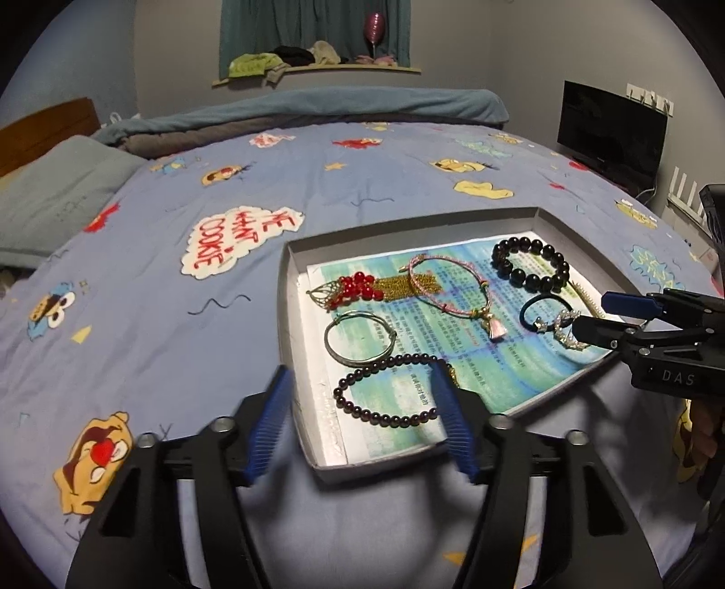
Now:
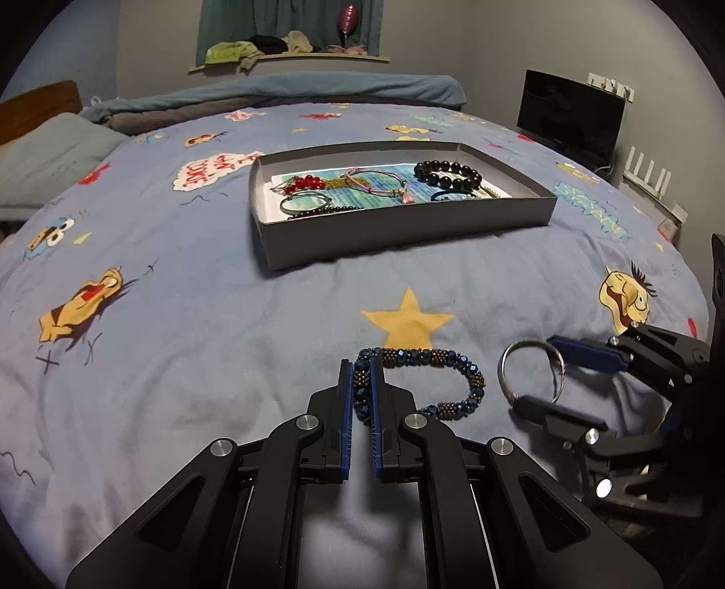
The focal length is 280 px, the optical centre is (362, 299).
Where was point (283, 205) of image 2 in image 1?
[330, 340]
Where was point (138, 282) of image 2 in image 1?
hidden
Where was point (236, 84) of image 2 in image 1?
[261, 102]
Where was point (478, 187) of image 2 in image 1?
[567, 283]
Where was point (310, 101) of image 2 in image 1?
[342, 121]
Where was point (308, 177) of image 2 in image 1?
[359, 276]
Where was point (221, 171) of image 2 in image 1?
[241, 244]
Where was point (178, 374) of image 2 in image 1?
out of view
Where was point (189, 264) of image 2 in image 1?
hidden
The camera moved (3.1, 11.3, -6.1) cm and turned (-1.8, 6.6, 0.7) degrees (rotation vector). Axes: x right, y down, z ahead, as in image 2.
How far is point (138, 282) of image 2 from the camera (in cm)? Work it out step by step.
Match in image 1: hidden, so can't triangulate
Depth ≈ 16.6 cm
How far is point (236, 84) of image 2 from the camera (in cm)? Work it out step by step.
Match in image 1: (261, 102)
Lens distortion: too large to triangulate
Depth ≈ 80.2 cm
